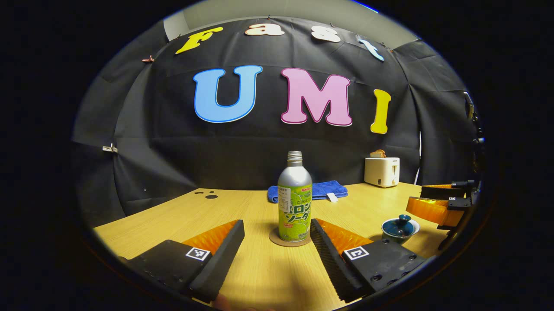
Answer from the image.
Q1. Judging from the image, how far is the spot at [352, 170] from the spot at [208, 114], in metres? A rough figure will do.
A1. Straight line: 0.76 m.

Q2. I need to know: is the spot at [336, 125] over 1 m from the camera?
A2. no

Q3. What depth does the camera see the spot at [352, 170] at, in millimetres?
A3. Looks like 661 mm.

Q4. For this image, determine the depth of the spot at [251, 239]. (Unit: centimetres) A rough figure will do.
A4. Around 24 cm.

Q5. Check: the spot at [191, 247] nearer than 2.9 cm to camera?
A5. no

